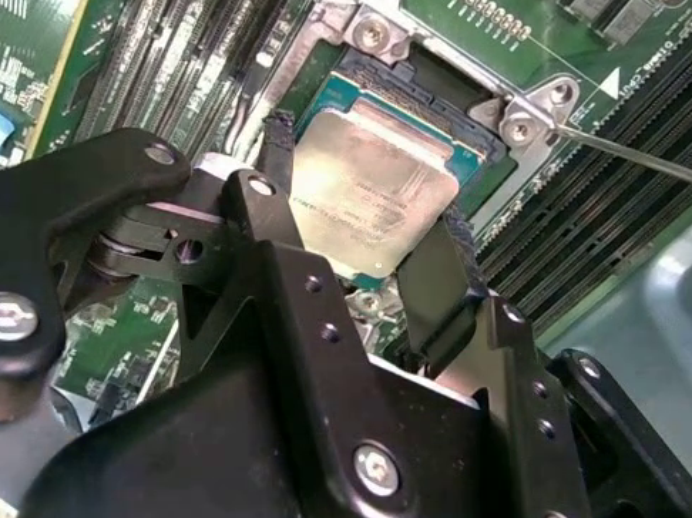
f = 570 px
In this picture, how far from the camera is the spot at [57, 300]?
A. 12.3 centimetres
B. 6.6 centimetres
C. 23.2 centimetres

B

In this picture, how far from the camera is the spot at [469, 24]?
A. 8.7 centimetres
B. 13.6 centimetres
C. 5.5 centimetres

B

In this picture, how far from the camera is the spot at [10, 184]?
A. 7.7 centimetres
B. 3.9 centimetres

A

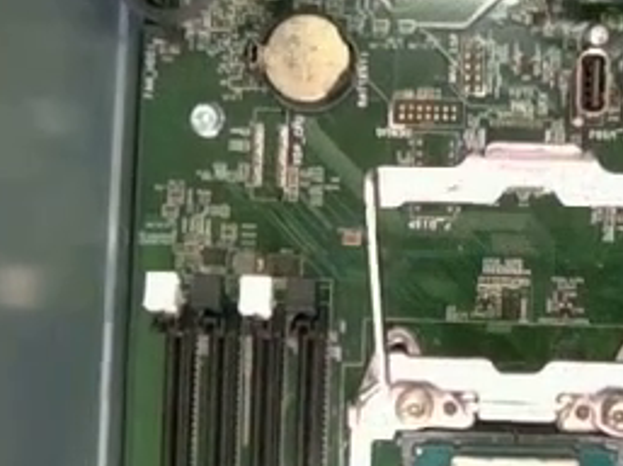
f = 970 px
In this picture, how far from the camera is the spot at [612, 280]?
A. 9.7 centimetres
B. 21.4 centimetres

B

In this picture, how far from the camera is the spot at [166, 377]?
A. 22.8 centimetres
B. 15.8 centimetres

A

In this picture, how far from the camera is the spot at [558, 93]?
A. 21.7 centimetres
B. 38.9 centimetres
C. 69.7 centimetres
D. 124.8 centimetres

A

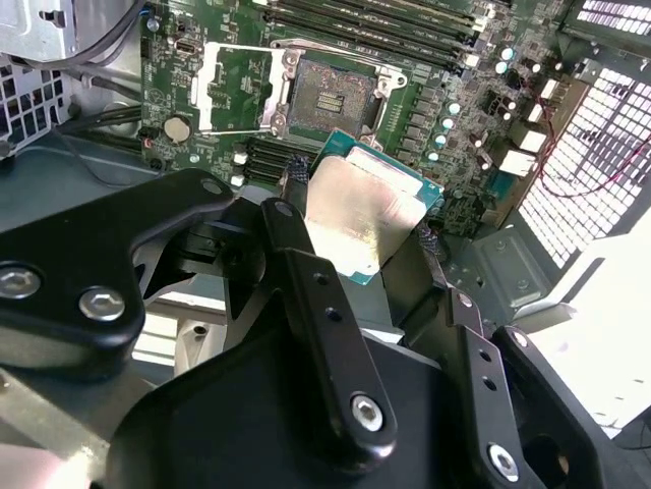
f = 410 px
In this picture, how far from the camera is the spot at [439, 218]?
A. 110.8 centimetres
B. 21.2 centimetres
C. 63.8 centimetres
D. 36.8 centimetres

D

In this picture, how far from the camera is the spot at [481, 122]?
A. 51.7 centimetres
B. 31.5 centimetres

B

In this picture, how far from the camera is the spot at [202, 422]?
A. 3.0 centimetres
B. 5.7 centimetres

B

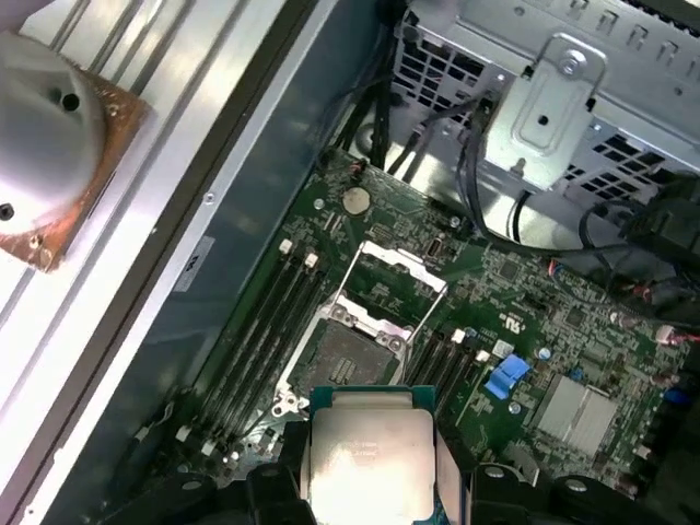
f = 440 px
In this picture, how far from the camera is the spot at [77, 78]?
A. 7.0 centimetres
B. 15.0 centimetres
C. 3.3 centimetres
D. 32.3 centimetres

D

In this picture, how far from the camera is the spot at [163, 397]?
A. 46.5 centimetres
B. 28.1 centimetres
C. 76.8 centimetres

B

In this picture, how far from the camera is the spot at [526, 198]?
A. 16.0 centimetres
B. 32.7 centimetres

B

